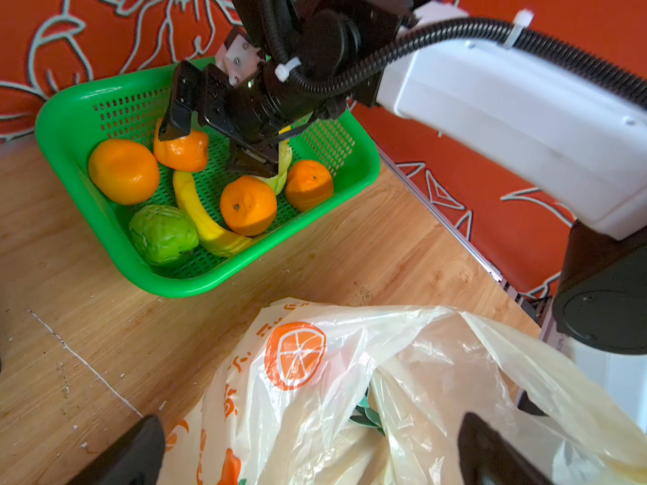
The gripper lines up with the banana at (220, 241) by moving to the left.
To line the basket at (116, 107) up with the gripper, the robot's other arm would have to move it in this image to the right.
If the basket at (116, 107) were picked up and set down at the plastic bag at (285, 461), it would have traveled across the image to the right.
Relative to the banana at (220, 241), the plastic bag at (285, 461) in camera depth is closer.
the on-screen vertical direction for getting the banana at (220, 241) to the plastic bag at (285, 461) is down
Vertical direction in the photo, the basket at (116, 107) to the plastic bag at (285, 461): down.
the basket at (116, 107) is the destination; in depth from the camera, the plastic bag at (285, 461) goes farther
